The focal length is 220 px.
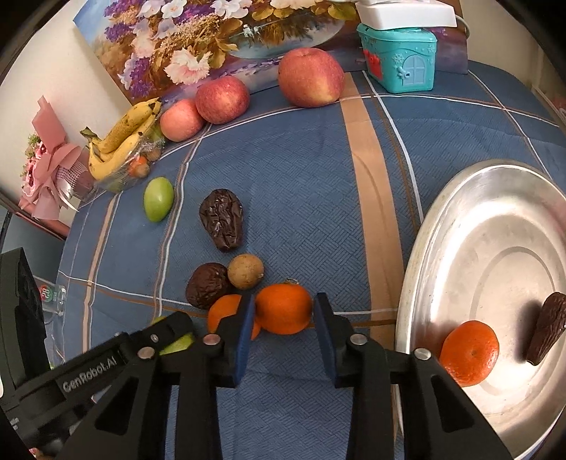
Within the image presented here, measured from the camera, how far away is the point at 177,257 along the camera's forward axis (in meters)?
0.201

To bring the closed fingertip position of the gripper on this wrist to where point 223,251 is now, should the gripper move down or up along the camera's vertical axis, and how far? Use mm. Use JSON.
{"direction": "up", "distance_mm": 30}

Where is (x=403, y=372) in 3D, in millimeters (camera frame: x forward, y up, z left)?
(62, -49, -46)

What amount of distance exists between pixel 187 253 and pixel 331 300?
0.466 ft

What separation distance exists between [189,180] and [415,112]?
0.266 meters

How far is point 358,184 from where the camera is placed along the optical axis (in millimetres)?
154

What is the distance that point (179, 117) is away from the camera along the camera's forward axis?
252mm

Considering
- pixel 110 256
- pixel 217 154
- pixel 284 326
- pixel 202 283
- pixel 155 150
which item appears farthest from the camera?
pixel 155 150

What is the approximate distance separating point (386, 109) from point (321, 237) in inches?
6.17

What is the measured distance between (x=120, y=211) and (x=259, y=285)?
1.014 feet

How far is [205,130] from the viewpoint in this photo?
28.1 cm

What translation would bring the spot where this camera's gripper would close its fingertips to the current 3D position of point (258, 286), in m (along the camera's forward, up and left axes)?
(0.030, 0.004, 0.019)

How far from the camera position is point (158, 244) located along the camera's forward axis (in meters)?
0.221

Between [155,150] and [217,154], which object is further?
[155,150]

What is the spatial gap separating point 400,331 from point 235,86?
30.7 cm

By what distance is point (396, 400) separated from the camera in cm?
7.5

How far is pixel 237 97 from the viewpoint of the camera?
0.232m

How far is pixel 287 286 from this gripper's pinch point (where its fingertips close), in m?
0.012

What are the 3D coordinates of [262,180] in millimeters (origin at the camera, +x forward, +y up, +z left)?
(191, 57, 18)

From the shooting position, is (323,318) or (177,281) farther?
(177,281)

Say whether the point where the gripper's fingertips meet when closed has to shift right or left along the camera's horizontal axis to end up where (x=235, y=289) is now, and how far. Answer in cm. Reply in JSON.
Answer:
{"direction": "left", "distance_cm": 3.6}

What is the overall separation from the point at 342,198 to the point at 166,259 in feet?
0.599

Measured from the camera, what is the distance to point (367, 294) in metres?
0.130

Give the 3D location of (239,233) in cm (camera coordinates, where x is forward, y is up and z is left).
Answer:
(16.9, 0.8, 3.4)

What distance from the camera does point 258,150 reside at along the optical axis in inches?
8.24

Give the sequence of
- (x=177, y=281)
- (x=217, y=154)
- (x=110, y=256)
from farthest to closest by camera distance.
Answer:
(x=110, y=256) → (x=217, y=154) → (x=177, y=281)

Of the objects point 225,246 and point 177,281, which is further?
point 177,281
